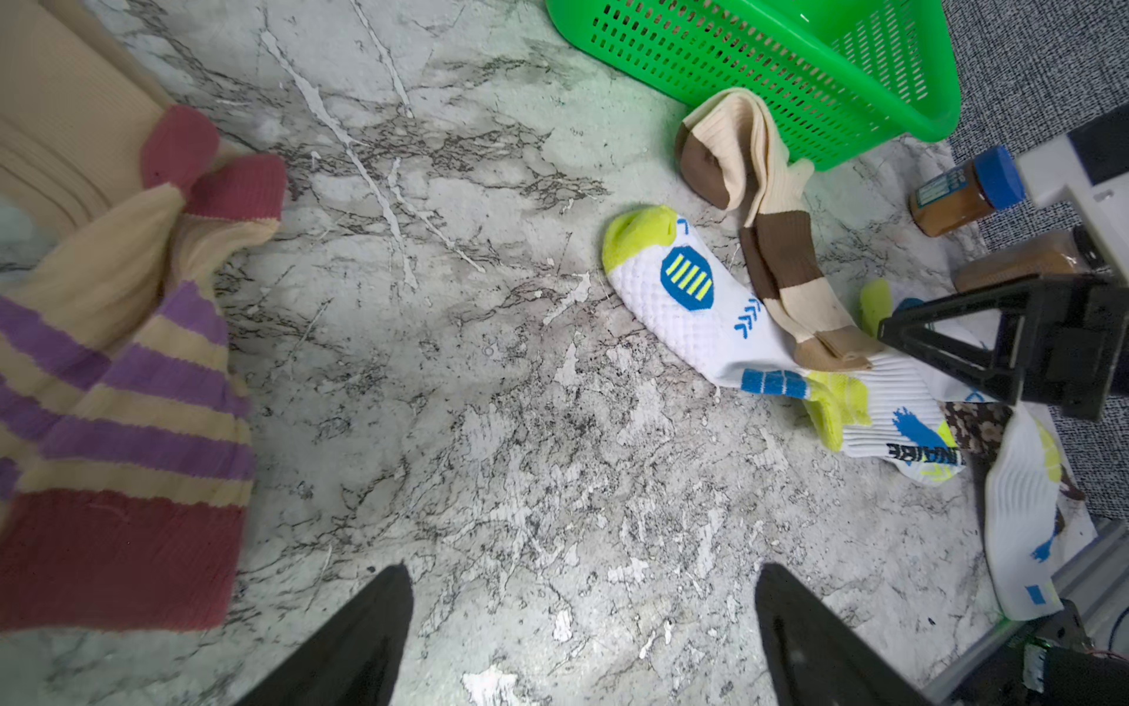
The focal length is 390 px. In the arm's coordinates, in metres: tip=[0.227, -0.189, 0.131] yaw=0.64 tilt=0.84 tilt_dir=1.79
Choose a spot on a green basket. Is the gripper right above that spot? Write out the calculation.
Green basket: at (848, 67)
Going straight down, the gripper lands at: (480, 528)
Gap right in the picture ≈ 0.204 m
Gap up in the picture ≈ 0.268 m
Picture right, in the arm's axes = (cos(yaw), sin(yaw)) = (cos(0.64), sin(0.64)) = (0.802, 0.597)
Picture up, in the arm's axes = (-sin(yaw), cos(yaw)) = (-0.597, 0.802)
Move = gap right · picture right + gap up · picture up = 0.204 · (0.802, 0.597) + 0.268 · (-0.597, 0.802) = (0.004, 0.337) m
Goal = tip + move = (0.227, -0.189) + (0.004, 0.337) = (0.231, 0.148) m
Length of the move = √(0.004² + 0.337²) = 0.337 m
Lined up (within 0.02 m)? 0.337 ≥ 0.02, so no
